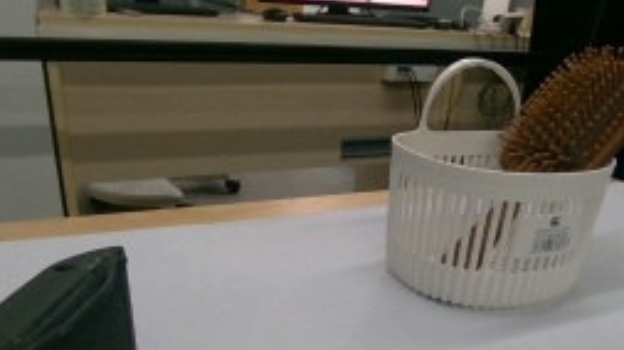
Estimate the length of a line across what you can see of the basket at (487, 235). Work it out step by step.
Physical size ~ 14.3 cm
Edge pixels: (392, 157), (593, 224)
Apparent size = sqrt((593 - 392)**2 + (224 - 157)**2) = 212 px
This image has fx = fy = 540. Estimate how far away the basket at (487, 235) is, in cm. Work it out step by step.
Distance = focal length * physical size / apparent size = 540 * 14.3 / 212 = 36.4 cm
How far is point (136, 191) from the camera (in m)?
1.98
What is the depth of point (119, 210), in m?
1.99
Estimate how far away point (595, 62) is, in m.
0.40
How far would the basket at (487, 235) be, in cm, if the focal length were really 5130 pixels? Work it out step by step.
Distance = focal length * physical size / apparent size = 5130 * 14.3 / 212 = 346.0 cm
